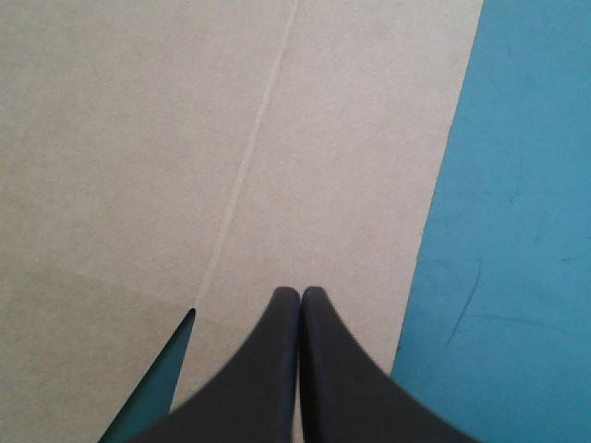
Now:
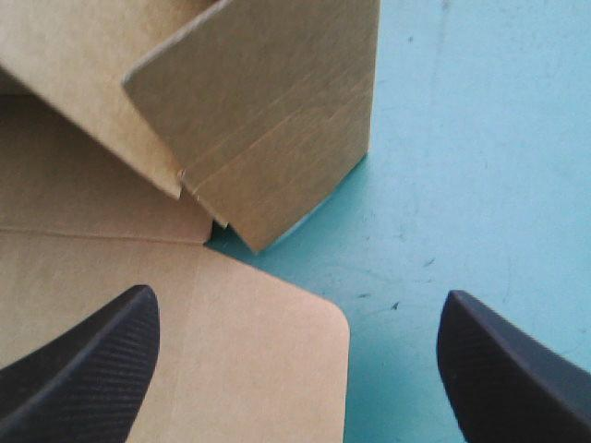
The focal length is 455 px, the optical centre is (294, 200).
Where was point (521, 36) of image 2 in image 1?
out of view
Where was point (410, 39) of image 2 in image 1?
out of view
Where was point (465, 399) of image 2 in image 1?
on the gripper
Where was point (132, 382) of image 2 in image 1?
on the gripper
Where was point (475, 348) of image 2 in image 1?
on the gripper
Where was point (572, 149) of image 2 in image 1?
out of view
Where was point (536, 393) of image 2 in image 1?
on the gripper
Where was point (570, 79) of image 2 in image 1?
out of view
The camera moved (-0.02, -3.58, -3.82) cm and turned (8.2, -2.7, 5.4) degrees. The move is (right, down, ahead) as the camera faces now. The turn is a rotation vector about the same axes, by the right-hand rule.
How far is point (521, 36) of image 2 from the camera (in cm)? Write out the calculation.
Match in image 1: out of view, so can't triangulate
Estimated depth ~ 31.3 cm
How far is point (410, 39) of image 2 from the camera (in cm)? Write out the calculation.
Match in image 1: out of view, so can't triangulate
Estimated depth ~ 32.4 cm
